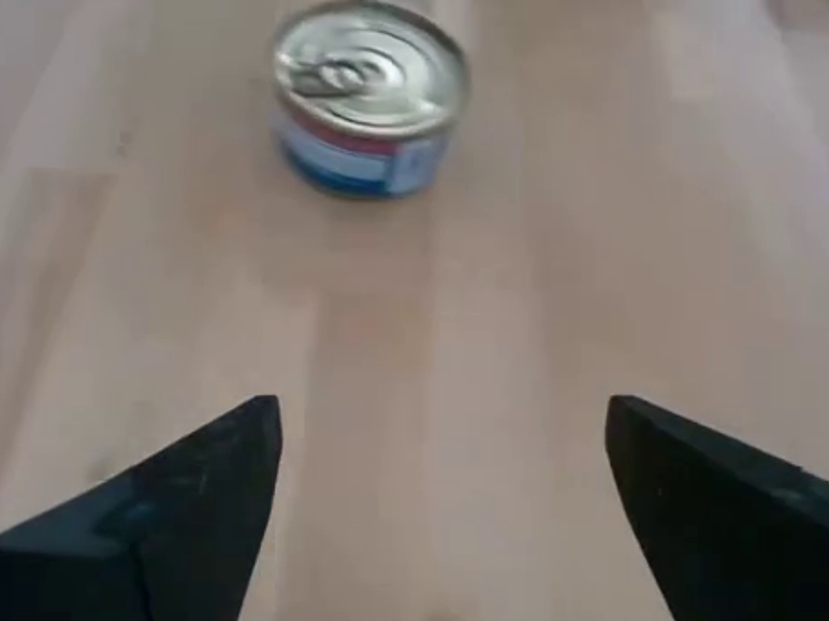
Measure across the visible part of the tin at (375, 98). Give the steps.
True size ≈ 7.9 cm
Edges: (277, 98), (465, 98)
Apparent size = 465 - 277 = 188 px
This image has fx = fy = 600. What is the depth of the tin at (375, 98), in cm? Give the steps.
Distance from the camera = focal length × true size / apparent size = 600 × 7.9 / 188 = 25.2 cm
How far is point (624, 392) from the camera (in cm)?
24.7
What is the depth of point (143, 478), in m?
0.075
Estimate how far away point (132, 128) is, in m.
0.273
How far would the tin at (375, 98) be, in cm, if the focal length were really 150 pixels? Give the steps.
Distance from the camera = focal length × true size / apparent size = 150 × 7.9 / 188 = 6.3 cm
